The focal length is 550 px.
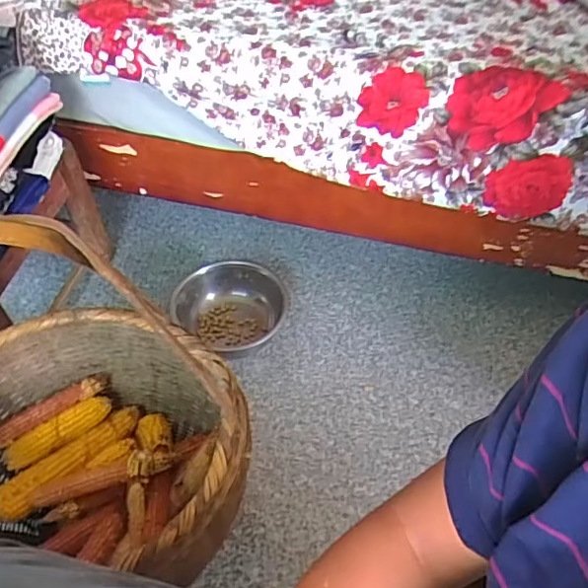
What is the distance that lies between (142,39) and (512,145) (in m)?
0.62

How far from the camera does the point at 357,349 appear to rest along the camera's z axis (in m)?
1.10

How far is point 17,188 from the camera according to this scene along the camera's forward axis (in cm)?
81.4

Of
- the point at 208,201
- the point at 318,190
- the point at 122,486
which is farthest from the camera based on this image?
the point at 208,201

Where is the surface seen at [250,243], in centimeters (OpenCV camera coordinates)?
(-10.3, -12.0, 129.9)

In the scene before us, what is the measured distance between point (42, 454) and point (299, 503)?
15.89 inches

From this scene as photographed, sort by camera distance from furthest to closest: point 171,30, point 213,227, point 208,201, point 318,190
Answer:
point 213,227
point 208,201
point 318,190
point 171,30

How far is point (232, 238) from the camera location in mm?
1317

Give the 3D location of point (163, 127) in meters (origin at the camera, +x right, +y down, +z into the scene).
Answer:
(-0.243, -0.309, 1.026)

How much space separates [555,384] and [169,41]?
833 millimetres

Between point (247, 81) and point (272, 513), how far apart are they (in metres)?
0.71

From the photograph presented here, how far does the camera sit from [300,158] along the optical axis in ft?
3.29

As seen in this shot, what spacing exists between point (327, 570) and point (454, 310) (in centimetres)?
85.5

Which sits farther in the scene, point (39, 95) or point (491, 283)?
point (491, 283)

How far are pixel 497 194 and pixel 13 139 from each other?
2.518 ft

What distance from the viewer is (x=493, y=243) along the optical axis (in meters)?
1.01

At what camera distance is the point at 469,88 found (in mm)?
849

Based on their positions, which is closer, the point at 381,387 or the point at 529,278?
the point at 381,387

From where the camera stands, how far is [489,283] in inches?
48.39

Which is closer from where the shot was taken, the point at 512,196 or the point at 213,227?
the point at 512,196

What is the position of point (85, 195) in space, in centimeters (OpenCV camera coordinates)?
(-41.8, -19.7, 110.5)

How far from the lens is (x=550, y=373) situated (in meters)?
0.29

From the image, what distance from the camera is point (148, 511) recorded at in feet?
2.37
